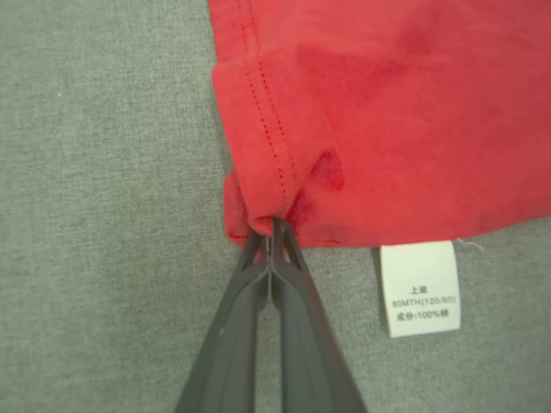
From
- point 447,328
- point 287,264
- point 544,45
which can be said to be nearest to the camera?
point 287,264

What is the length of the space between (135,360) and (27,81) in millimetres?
111

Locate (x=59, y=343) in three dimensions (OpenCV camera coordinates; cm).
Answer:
(-6.9, 4.4, 8.5)

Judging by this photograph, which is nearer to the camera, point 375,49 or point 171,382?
point 171,382

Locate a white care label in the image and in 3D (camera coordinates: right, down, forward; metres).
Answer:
(419, 287), at (0.050, 0.028, 0.100)

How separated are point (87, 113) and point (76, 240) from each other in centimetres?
4.7

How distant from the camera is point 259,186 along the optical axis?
8.8cm

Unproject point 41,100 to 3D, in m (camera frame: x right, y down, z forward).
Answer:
(-0.089, -0.040, 0.099)

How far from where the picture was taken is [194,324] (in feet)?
0.299

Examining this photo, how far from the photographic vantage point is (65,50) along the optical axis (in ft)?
0.344

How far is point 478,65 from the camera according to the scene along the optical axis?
12.1 cm

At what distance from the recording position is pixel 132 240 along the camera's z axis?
0.305 ft

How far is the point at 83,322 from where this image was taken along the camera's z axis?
8.7 centimetres

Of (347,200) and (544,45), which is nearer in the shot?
(347,200)

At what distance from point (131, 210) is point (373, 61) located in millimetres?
107

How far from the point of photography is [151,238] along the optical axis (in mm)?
94

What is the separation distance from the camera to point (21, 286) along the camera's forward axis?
3.39 inches

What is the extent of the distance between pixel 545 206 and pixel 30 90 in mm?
208
